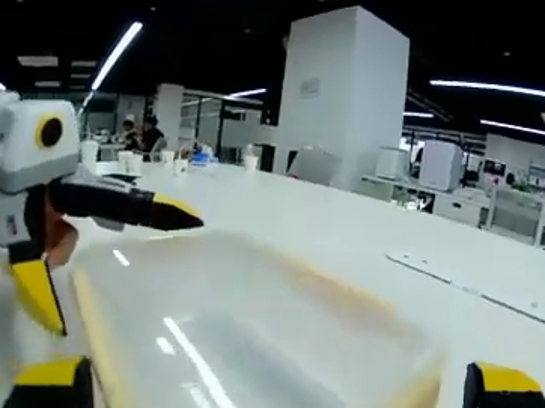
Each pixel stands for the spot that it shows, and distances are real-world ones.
The segment joining the spot at [328, 366] and the spot at [378, 95] has a length of 3.382 m.
Of the spot at [523, 163] and the spot at [63, 231], the more remote from the camera is the spot at [523, 163].
Between the spot at [435, 235] and the spot at [378, 95], the nearer to the camera turns out to be the spot at [435, 235].
The distance separating the spot at [94, 187] and the spot at [435, 235] is roughly 0.715 m.
Looking through the camera, the spot at [118, 219] is about 0.244 m away.
The camera sees the spot at [328, 366] at a depth of 0.211 m.
The Euclidean distance from the spot at [118, 219] to the spot at [63, 231] measures 0.054 m.
